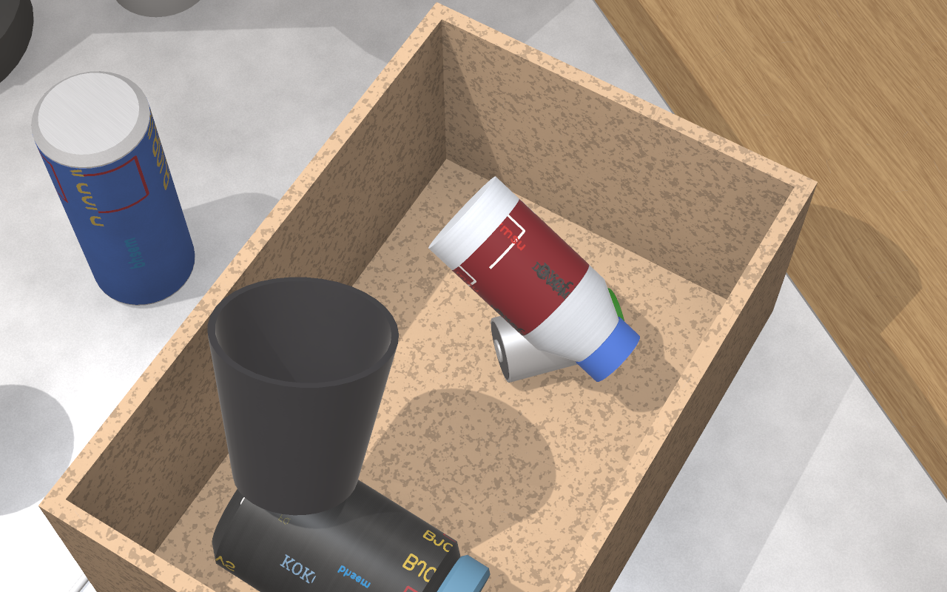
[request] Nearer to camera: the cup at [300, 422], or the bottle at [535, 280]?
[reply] cup
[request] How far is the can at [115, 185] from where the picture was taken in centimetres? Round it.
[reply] 69
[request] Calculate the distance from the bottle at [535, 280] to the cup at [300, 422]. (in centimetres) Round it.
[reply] 15
